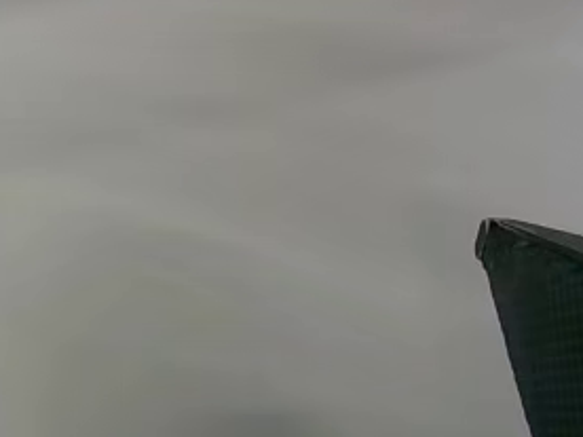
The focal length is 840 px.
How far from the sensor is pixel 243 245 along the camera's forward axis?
0.14 metres

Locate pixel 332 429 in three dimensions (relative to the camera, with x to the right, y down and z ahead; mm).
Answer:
(5, 28, 114)

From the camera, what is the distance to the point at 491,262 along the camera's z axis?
0.10 metres

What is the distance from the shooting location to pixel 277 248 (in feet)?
0.46

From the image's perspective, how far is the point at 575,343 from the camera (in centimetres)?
8.7

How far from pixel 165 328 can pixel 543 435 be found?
5.6 cm

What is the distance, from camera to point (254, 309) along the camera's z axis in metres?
0.13

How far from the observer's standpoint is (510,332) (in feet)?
0.33

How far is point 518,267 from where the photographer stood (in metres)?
0.10

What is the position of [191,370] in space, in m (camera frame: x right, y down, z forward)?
(-0.015, 0.022, 0.121)

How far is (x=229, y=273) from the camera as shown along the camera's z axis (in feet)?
0.44

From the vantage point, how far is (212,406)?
117 millimetres

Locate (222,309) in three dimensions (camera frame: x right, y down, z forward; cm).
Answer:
(-1.1, 1.4, 13.0)
